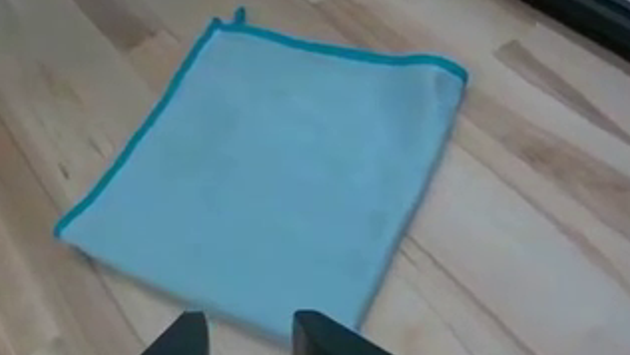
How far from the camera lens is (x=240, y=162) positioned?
1.277ft

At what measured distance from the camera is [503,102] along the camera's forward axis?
16.18 inches

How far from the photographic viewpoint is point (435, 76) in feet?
1.341

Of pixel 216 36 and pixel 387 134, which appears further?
pixel 216 36

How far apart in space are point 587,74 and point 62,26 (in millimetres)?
364

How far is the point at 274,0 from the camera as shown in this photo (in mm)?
486

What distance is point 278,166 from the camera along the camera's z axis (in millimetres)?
387

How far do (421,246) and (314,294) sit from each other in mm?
63

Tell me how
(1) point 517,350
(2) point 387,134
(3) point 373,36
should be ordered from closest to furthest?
(1) point 517,350, (2) point 387,134, (3) point 373,36

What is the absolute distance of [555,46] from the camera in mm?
435

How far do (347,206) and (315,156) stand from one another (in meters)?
0.040

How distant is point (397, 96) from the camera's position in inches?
16.14

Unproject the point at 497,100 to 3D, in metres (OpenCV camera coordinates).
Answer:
(0.104, -0.044, 0.412)

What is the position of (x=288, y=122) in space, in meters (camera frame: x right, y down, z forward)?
(-0.018, -0.034, 0.407)

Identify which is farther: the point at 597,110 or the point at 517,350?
the point at 597,110

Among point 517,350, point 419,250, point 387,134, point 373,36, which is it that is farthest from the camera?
point 373,36

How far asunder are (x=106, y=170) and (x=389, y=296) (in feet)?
0.627

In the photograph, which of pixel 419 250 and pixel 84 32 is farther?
pixel 84 32

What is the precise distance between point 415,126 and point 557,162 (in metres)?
0.076

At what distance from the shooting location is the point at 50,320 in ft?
1.107

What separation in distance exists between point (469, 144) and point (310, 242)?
0.110 m

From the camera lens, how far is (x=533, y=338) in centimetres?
32.2

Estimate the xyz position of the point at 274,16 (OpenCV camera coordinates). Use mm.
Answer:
(-31, -115, 475)
